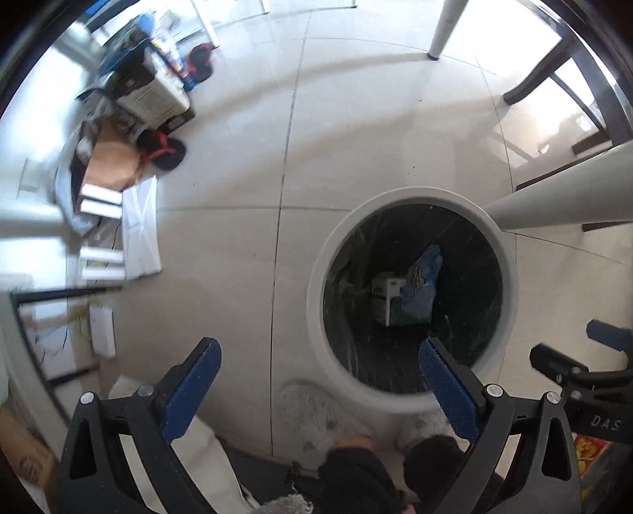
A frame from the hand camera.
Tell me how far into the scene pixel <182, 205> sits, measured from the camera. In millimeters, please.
528 millimeters
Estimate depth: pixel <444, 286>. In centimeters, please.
34.6 centimeters
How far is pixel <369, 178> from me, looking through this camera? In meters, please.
0.495 meters
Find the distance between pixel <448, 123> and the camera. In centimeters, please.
47.8 centimeters
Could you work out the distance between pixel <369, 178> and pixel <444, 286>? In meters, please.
0.282 meters
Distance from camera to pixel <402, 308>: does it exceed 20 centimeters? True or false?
true
